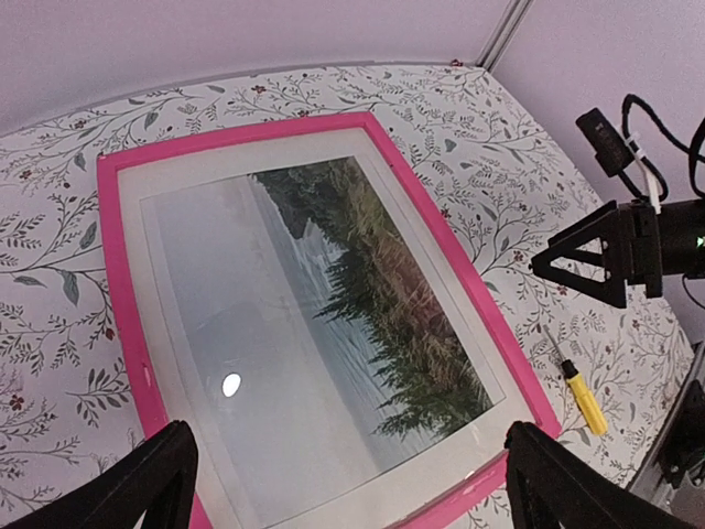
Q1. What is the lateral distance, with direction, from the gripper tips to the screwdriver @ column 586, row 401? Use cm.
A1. right: 25.7 centimetres

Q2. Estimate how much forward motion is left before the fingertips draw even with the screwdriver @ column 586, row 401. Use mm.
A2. about 172 millimetres

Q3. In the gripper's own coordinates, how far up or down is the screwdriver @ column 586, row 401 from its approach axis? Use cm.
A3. down: 19.6 centimetres

